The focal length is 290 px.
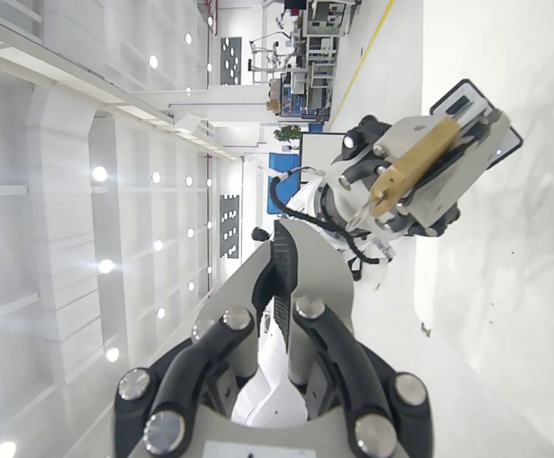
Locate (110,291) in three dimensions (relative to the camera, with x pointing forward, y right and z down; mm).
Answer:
(4757, -2858, 1094)

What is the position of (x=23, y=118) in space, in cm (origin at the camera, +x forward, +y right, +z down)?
(333.8, -315.7, -139.8)

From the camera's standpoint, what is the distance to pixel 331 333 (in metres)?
0.090

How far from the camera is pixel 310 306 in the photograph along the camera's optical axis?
0.100 metres

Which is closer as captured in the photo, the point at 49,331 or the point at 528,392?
the point at 528,392

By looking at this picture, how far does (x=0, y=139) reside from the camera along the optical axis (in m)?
3.133

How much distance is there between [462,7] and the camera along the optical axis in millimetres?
426

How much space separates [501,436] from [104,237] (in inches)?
205.44

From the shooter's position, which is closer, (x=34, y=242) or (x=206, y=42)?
(x=34, y=242)

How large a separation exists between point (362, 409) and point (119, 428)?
6.4cm

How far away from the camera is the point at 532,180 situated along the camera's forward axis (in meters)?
0.315

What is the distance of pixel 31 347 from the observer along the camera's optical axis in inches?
138.49

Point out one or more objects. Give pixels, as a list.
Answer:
- padlock (419, 170)

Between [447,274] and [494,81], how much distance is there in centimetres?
28.4

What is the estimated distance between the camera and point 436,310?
506mm

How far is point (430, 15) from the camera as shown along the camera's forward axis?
52.8 cm

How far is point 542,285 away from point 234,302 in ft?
1.143

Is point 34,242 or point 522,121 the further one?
point 34,242
